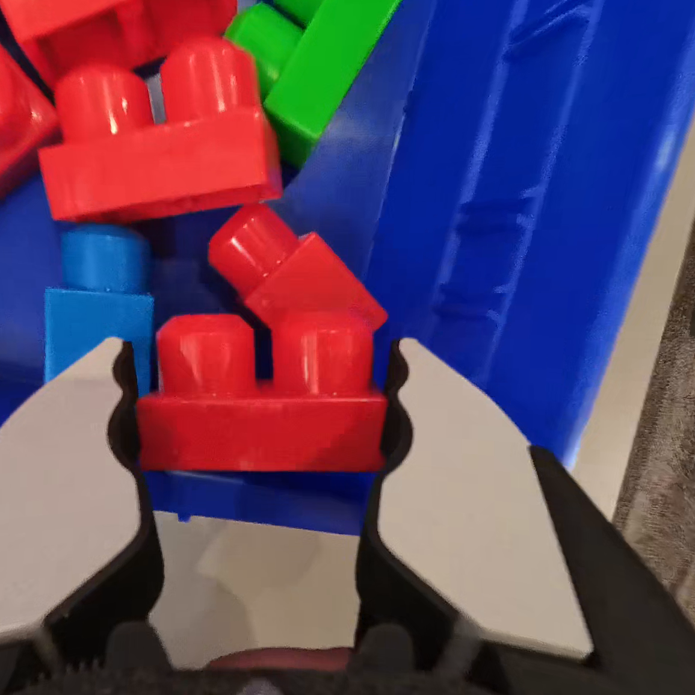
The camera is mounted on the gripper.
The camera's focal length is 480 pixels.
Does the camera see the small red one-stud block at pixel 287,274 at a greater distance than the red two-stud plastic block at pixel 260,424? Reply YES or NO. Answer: YES
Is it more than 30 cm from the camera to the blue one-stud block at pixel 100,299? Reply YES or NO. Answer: NO
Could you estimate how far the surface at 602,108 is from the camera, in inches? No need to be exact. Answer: 5 in
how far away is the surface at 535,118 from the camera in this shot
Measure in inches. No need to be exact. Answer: 5 in
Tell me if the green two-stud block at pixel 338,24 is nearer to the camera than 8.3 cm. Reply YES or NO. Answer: NO
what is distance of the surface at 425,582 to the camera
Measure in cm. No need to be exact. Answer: 7 cm
